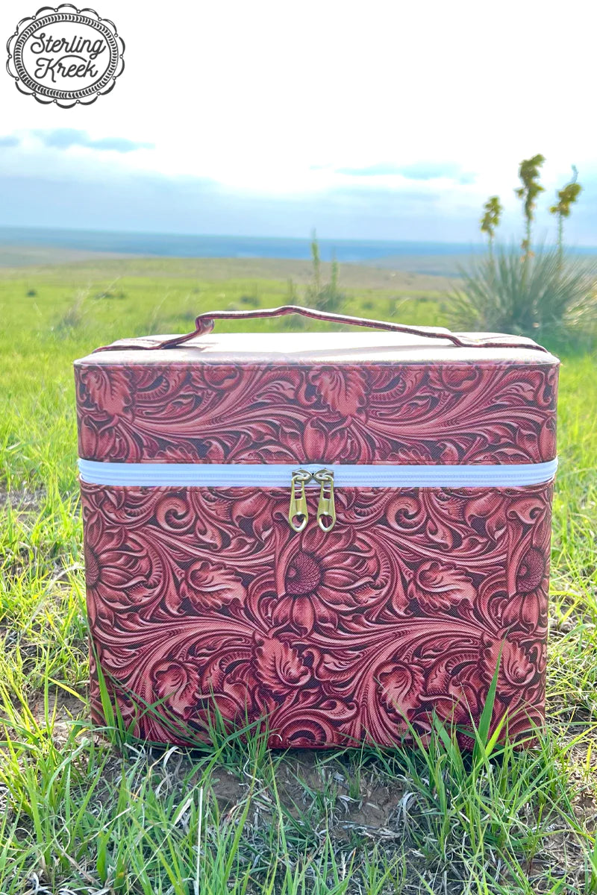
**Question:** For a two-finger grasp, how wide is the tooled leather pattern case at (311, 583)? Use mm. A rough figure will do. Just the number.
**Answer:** 257

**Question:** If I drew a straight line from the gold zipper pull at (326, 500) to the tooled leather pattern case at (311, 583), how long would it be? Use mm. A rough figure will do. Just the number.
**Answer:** 50

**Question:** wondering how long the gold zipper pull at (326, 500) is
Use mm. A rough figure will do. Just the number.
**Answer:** 34

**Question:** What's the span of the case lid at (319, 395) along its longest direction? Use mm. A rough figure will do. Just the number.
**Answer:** 259

